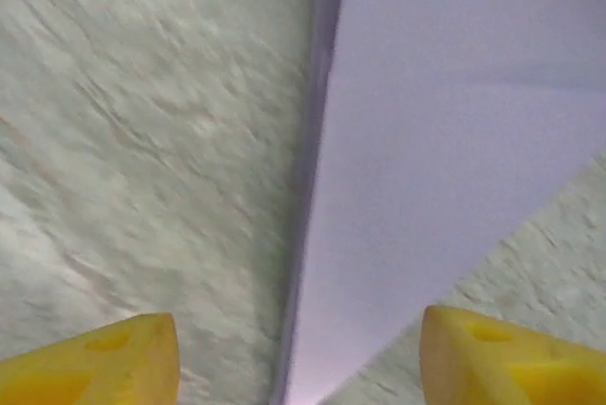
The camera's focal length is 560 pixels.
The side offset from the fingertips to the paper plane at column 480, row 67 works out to 46 mm to the right.
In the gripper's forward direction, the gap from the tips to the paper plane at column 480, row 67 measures 64 mm.
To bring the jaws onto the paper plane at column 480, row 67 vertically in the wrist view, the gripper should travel 25 mm up.
